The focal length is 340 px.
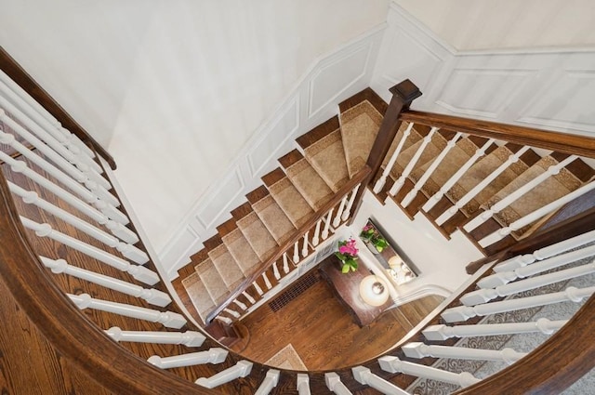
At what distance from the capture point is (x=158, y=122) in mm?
2262

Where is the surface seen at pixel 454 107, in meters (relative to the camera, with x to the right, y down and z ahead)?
(1.39, -0.80, 3.07)

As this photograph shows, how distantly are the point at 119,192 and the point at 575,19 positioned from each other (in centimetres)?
282

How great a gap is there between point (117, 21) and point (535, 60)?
99.9 inches

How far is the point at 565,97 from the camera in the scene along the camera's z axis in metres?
2.33

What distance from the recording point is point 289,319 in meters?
4.35

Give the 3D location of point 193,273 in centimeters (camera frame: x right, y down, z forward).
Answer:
(-112, 82, 373)

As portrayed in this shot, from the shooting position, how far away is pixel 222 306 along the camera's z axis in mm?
3119

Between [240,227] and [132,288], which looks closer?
[132,288]

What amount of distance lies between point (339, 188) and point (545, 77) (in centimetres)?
168

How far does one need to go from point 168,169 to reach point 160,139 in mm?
321

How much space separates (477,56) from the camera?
2.59m

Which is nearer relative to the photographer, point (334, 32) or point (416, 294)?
point (334, 32)

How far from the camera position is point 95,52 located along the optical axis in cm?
172

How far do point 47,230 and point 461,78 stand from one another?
296cm

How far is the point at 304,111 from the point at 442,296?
2186mm

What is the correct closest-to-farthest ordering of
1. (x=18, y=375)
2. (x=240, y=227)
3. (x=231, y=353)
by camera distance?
(x=18, y=375) → (x=231, y=353) → (x=240, y=227)

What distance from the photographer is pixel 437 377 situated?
3.96ft

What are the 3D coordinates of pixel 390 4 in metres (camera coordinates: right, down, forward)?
(0.76, -1.60, 2.85)

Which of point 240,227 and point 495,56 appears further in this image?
point 240,227

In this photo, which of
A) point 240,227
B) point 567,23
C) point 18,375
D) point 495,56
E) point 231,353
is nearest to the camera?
point 18,375

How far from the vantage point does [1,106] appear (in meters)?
1.28

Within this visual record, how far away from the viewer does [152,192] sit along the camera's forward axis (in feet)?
8.91
